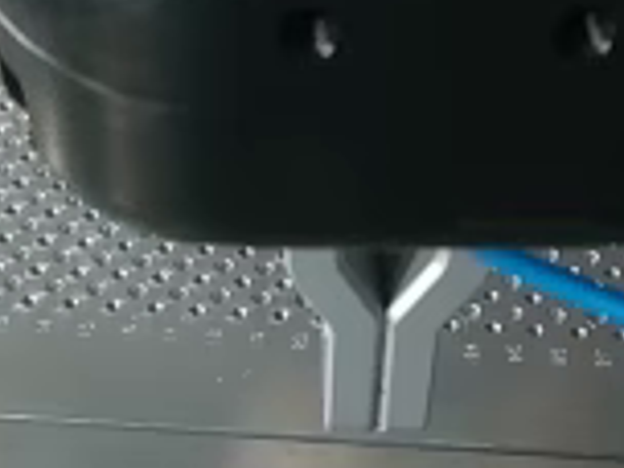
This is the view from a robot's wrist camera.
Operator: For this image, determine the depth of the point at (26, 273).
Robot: Approximately 59.9 cm.
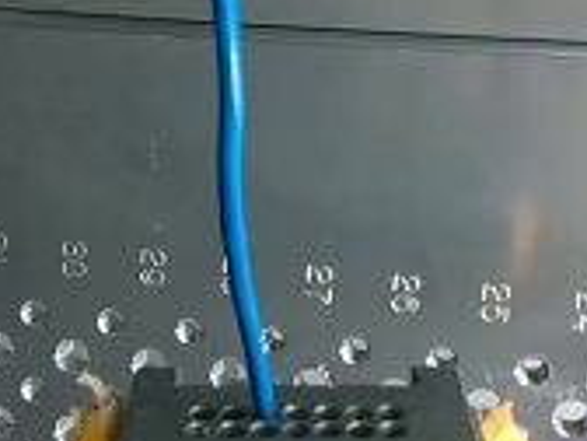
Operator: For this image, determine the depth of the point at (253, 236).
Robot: Approximately 24.1 cm.
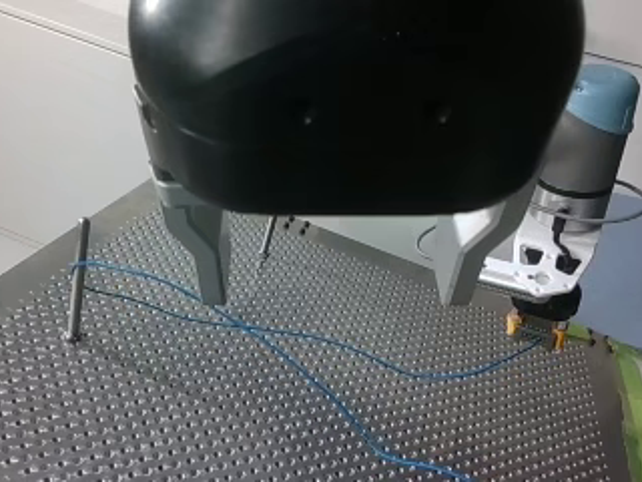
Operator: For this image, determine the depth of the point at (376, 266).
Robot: Approximately 101.9 cm.
